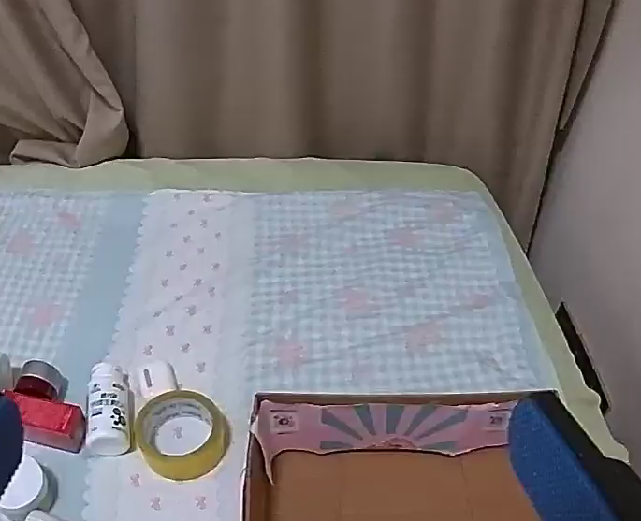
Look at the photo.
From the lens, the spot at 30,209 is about 0.864m away.
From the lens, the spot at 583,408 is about 0.669m away.
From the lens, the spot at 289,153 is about 1.068m away.
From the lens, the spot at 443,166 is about 1.046m away.
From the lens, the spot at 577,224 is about 0.976m away.
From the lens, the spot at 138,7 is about 0.856m away.
